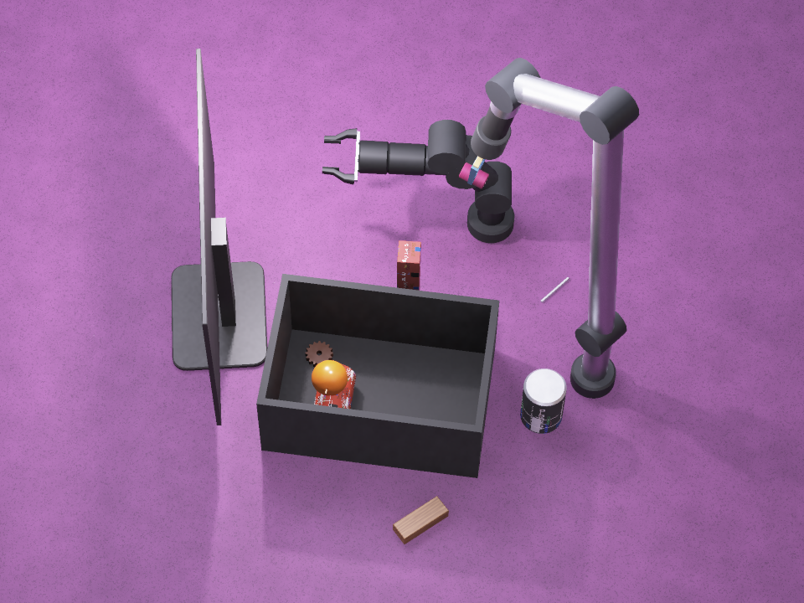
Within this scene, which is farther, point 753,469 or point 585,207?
point 585,207

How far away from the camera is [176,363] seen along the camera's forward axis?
3678 millimetres

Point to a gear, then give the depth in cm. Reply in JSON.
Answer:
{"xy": [318, 349], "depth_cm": 369.2}

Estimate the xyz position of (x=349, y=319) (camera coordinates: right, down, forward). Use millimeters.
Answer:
(-93, 32, 3667)

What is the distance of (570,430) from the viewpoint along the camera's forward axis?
3626 mm

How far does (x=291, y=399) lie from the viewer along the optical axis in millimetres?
3651

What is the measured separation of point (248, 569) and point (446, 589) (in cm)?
33.6

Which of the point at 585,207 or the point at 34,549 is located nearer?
the point at 34,549

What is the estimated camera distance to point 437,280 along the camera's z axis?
3785mm

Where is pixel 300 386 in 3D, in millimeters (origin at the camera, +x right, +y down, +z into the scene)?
(-181, 151, 3664)

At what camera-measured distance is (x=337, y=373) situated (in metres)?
3.54

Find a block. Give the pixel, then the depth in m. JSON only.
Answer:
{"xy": [420, 520], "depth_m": 3.508}

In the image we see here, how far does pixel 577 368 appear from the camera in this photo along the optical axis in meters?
3.65

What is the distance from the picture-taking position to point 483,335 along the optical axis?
364.9 cm

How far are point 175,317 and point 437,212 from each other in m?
0.53

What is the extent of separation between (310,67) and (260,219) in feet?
1.21

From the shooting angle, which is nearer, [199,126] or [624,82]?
[199,126]

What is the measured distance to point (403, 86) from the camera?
401.6 centimetres

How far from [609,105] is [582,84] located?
0.99 metres
